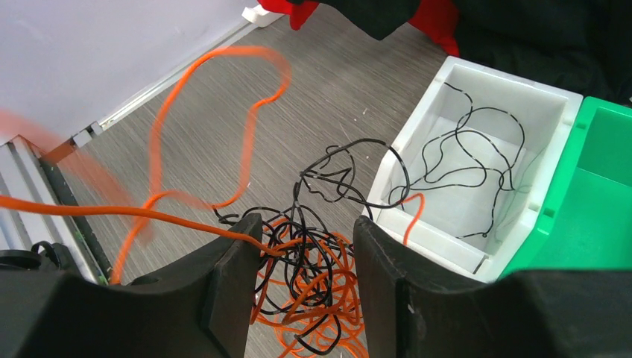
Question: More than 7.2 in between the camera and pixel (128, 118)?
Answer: Yes

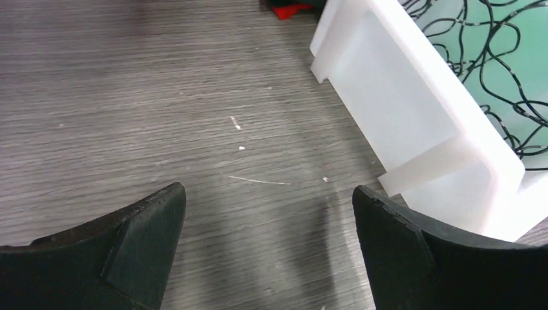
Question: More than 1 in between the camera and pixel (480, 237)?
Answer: Yes

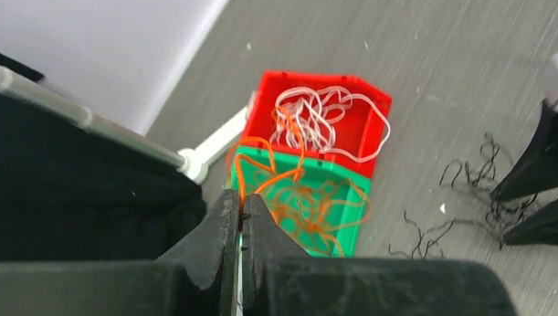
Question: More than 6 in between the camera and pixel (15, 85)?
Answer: Yes

